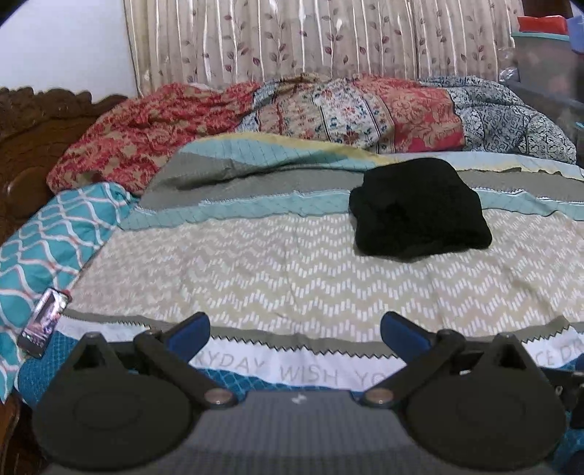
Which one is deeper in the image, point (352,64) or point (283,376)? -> Point (352,64).
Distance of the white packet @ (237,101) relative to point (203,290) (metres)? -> The camera can't see the white packet from here.
